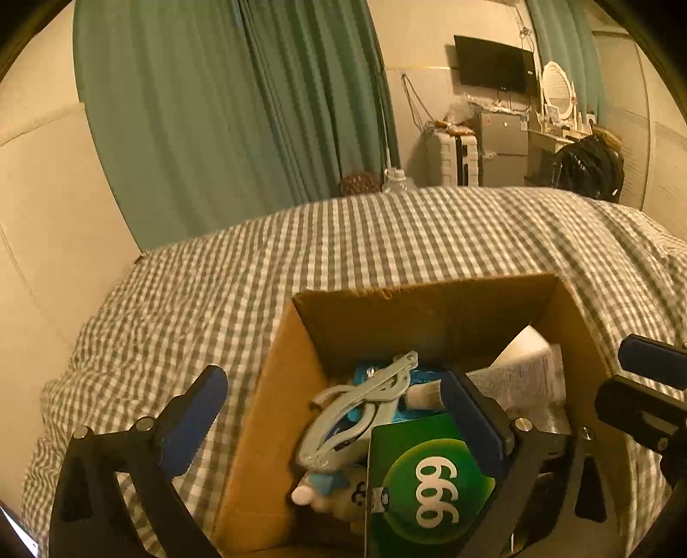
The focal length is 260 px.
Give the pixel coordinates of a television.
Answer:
(494,65)

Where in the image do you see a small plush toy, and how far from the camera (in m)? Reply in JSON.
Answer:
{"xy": [326, 485], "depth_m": 0.138}

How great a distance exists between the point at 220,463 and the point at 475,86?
7.747ft

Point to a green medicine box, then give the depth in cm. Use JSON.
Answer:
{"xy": [430, 481], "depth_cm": 10.4}

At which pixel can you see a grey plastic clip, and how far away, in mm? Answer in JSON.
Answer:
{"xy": [361, 399], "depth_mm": 186}

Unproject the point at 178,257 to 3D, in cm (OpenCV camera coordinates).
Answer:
(-34.0, -7.9, 51.1)

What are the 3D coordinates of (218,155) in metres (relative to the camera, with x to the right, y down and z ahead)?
(-0.546, -0.657, 1.059)

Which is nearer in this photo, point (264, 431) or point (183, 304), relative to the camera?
point (264, 431)

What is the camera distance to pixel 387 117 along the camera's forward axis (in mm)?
1663

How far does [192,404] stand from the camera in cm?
7.7

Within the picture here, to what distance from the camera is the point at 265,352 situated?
0.272 meters

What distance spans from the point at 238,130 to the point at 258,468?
5.214 feet

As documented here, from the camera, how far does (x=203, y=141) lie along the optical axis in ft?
3.056

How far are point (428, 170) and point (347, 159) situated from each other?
667 millimetres

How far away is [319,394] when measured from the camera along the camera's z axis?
0.209m

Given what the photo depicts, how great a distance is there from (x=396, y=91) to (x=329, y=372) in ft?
6.754

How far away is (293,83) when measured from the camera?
153.7cm

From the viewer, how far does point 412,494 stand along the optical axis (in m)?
0.103

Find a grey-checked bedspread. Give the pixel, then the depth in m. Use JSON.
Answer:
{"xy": [387, 241], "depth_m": 0.372}

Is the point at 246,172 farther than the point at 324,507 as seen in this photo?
Yes

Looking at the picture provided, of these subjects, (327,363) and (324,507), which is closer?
(324,507)

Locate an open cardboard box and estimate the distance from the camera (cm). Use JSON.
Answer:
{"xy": [430, 309], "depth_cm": 18.3}

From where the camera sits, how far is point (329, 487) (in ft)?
0.451
